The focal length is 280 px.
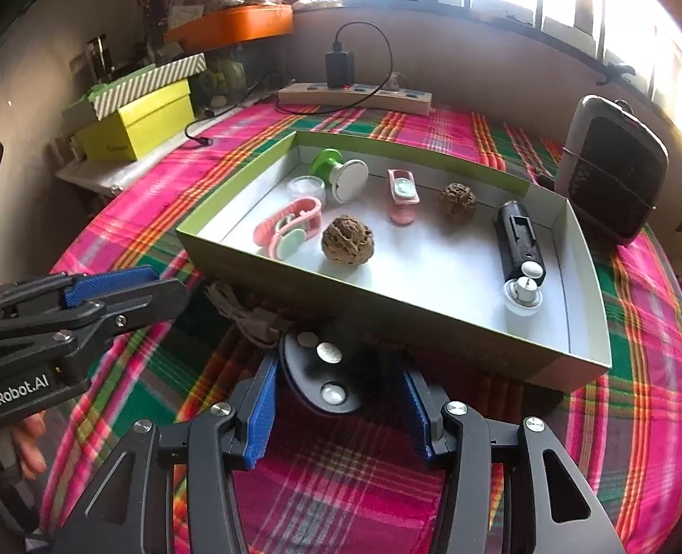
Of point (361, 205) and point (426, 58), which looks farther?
point (426, 58)

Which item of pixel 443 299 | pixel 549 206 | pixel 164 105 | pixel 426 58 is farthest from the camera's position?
pixel 426 58

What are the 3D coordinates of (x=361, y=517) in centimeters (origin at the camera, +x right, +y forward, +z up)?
(0.9, 8.0, -9.7)

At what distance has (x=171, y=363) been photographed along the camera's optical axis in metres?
0.125

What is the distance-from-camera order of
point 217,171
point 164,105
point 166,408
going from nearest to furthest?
point 166,408
point 217,171
point 164,105

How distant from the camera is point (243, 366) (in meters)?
0.125

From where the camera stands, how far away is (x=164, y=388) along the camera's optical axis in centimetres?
11.5

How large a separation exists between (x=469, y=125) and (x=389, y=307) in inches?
15.05

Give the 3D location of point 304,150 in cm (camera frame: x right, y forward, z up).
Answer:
(-3.2, 23.0, 11.4)

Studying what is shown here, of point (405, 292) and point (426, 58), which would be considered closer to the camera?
point (405, 292)

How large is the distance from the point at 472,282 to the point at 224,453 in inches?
6.00

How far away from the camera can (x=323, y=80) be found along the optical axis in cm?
49.7

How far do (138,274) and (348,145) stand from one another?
0.600 ft

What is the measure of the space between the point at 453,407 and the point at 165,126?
514 mm

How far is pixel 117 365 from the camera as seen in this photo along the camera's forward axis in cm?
12.1

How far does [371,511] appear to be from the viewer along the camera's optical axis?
8.2cm

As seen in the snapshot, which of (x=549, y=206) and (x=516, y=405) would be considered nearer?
(x=516, y=405)

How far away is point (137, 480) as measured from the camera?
3.9 centimetres

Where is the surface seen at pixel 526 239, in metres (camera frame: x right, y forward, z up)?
(0.121, 0.150, 0.026)

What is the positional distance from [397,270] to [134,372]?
168 millimetres

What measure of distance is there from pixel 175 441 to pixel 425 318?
0.099 metres

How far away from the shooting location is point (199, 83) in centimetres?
43.7

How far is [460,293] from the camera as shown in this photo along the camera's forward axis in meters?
0.148
